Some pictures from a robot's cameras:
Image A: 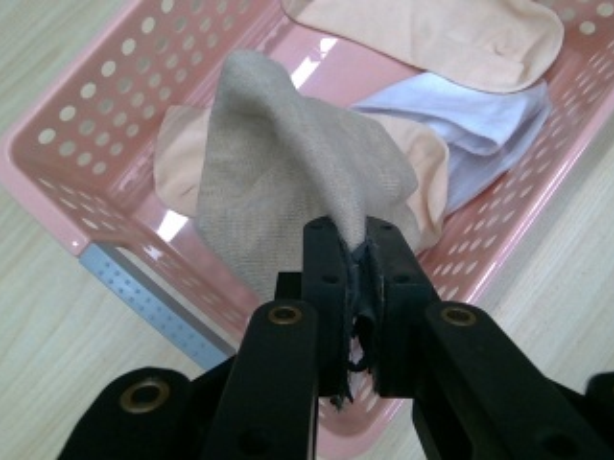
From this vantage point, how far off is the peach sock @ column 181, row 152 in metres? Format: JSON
{"estimate_m": 0.263}
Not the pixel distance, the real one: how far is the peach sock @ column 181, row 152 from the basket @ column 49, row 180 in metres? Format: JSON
{"estimate_m": 0.079}
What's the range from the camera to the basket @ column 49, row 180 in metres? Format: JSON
{"estimate_m": 0.206}
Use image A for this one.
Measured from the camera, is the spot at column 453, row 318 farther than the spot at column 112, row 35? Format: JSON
{"estimate": false}
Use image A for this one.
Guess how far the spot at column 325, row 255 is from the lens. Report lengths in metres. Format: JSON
{"estimate_m": 0.092}
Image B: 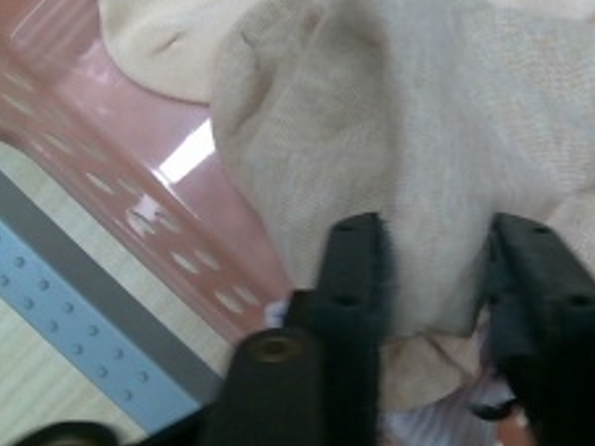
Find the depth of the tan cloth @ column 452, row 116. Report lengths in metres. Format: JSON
{"estimate_m": 0.100}
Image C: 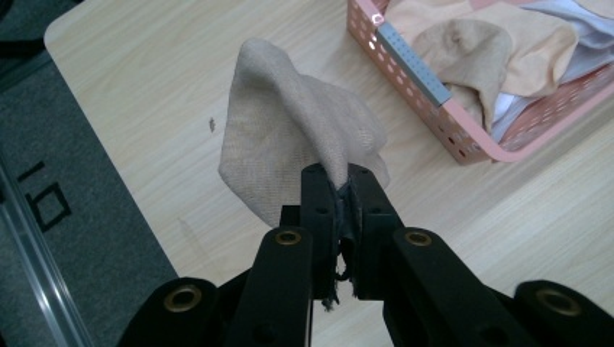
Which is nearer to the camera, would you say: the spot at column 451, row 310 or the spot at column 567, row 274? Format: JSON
{"estimate": "spot at column 451, row 310"}
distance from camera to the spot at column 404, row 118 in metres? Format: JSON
{"estimate_m": 0.321}
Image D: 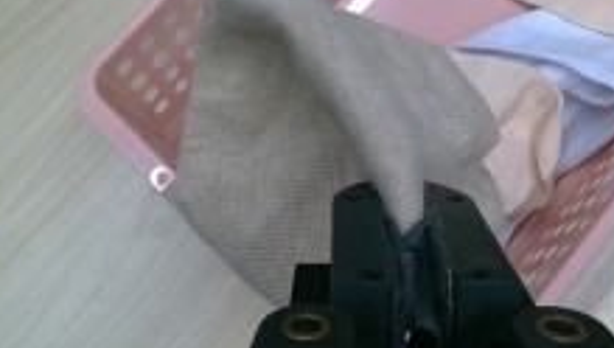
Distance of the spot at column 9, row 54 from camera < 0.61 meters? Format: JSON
{"estimate": true}
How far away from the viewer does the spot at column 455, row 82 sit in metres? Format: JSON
{"estimate_m": 0.175}
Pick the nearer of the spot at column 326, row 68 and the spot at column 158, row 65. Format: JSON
{"estimate": "spot at column 326, row 68"}
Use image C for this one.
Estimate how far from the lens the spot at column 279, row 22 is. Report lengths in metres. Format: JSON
{"estimate_m": 0.345}
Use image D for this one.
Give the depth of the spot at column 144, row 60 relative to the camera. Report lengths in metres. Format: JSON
{"estimate_m": 0.291}
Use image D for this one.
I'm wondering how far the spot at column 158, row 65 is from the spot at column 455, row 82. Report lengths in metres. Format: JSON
{"estimate_m": 0.174}
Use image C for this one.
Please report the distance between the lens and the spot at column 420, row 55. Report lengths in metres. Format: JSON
{"estimate_m": 0.317}
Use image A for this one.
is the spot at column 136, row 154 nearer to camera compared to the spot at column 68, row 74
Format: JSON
{"estimate": false}
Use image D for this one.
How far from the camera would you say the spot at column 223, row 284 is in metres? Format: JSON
{"estimate_m": 0.326}
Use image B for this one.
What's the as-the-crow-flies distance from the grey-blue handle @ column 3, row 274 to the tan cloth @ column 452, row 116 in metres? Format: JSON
{"estimate_m": 0.085}
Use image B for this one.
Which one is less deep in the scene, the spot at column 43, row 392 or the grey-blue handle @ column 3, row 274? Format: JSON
{"estimate": "grey-blue handle @ column 3, row 274"}
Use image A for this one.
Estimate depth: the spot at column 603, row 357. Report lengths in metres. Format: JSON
{"estimate_m": 0.248}
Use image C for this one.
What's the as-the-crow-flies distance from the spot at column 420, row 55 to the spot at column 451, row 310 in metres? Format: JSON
{"estimate_m": 0.315}
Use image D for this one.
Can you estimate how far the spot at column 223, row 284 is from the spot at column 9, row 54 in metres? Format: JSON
{"estimate_m": 0.187}
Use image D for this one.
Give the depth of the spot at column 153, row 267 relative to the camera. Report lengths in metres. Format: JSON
{"estimate_m": 0.332}
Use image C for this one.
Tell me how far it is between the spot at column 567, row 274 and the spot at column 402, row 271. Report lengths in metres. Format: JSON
{"estimate_m": 0.324}
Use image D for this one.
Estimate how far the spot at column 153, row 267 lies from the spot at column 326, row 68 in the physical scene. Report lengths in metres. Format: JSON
{"estimate_m": 0.244}
